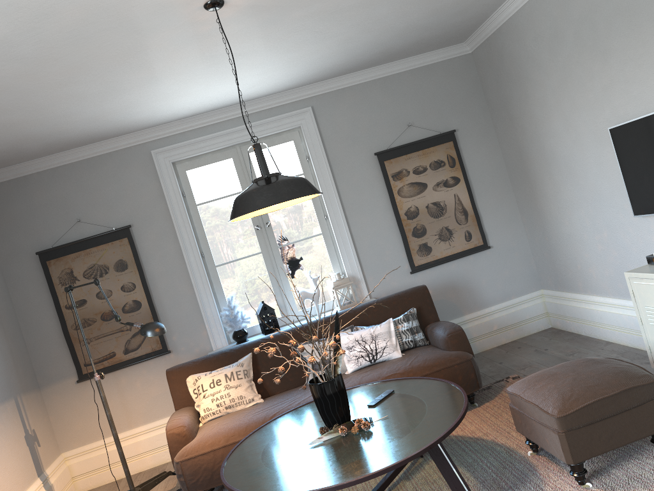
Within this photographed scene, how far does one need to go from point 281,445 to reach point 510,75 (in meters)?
3.50

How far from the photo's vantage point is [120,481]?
4665 mm

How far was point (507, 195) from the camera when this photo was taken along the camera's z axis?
207 inches

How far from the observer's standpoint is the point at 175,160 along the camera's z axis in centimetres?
487

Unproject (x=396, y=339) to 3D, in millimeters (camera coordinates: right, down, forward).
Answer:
(513, 719, 4189)

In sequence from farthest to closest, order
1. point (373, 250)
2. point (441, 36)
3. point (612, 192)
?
point (373, 250) → point (441, 36) → point (612, 192)

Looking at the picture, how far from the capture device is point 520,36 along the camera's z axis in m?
4.41

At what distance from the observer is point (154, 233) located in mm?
4843

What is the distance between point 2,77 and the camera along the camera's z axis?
295cm

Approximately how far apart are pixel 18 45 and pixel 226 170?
2.40m

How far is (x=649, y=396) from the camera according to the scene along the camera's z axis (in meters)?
2.58

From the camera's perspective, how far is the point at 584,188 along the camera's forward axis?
166 inches

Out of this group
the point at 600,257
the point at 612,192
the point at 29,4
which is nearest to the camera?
the point at 29,4

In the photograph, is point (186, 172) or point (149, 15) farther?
point (186, 172)

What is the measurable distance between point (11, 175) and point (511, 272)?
4442 millimetres

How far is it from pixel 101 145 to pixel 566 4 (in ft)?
12.1

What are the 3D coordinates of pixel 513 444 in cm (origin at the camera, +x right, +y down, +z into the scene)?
(105, 115, 320)

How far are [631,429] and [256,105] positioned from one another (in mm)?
3715

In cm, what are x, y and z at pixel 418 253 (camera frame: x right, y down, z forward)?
(82, 11, 512)

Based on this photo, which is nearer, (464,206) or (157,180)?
(157,180)

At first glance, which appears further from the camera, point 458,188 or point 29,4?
point 458,188

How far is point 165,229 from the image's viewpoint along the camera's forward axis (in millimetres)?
4855

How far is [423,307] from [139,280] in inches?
93.3
